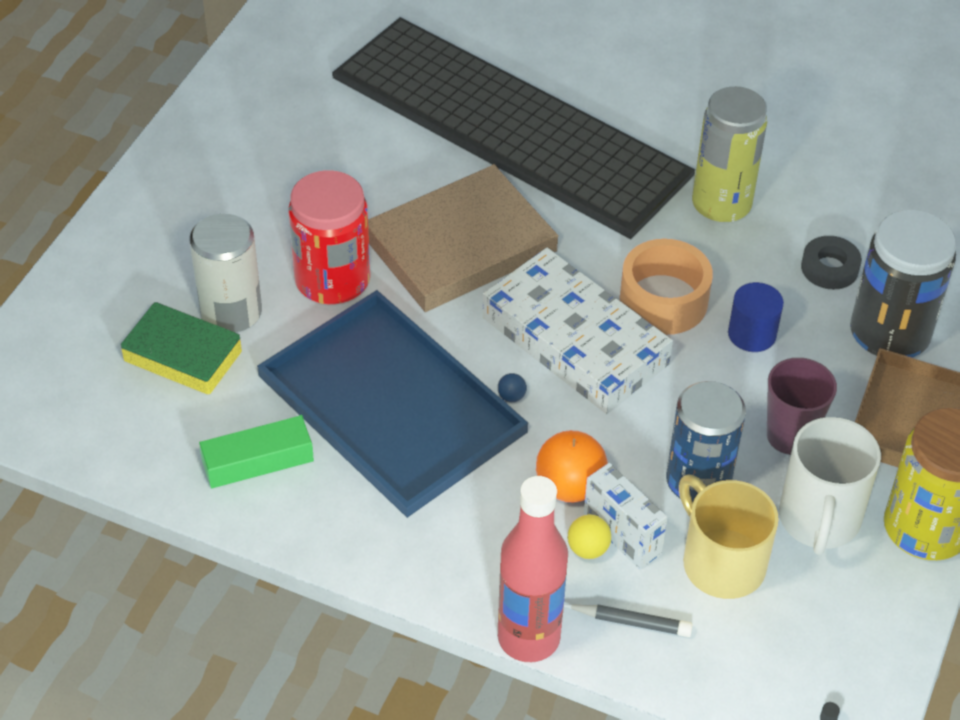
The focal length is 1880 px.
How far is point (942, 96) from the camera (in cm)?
225.9
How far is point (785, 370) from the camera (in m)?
1.887
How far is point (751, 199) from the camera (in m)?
2.105
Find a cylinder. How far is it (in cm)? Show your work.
Position in the image: (755, 317)
Opposite edges: (748, 351), (762, 283)
Size in pixels = sqrt((762 - 748)**2 + (351 - 283)**2) = 69 px
Physical size ~ 7.4 cm
Depth = focal length * physical size / size in pixels = 1880 * 7.4 / 69 = 201.6 cm
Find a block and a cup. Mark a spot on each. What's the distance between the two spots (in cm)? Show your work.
Block: pixel (256, 451), depth ~ 186.2 cm
Cup: pixel (796, 399), depth ~ 191.7 cm
Gap in the image plane ~ 54.6 cm
Depth gap = 191.7 - 186.2 = 5.5 cm
Total distance = sqrt(gap in the image plane**2 + depth gap**2) = sqrt(54.6**2 + 5.5**2) = 54.9 cm
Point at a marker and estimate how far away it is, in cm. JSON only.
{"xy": [635, 619], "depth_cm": 176.6}
